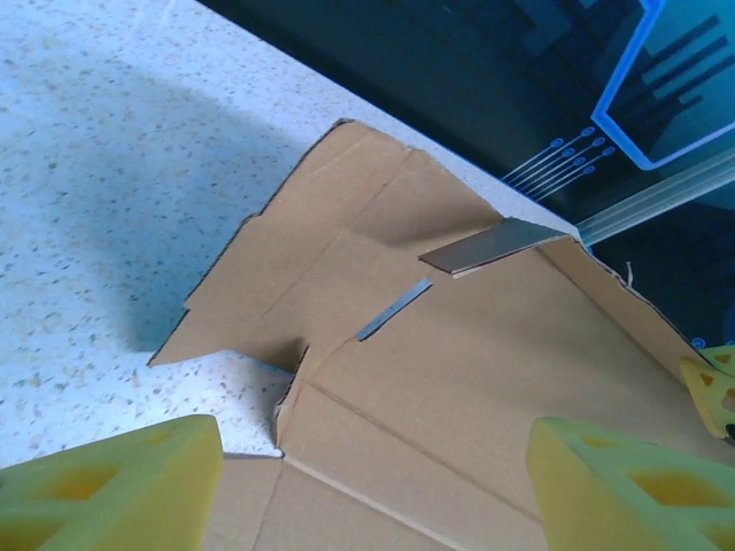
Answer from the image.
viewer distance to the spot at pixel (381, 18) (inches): 17.0
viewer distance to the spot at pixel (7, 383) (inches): 7.3
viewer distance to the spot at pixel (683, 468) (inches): 2.7
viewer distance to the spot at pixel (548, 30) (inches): 18.5
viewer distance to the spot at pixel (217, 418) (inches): 9.4
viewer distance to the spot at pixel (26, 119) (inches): 9.3
